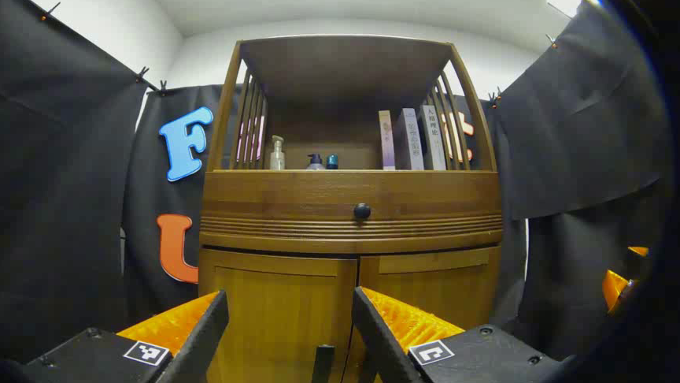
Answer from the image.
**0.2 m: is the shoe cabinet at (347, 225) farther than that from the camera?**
yes

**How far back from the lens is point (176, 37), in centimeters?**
148.4 cm

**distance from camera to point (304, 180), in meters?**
0.408 m

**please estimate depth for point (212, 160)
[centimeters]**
42.9 cm

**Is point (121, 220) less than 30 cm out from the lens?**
no

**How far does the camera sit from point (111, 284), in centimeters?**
56.1 cm

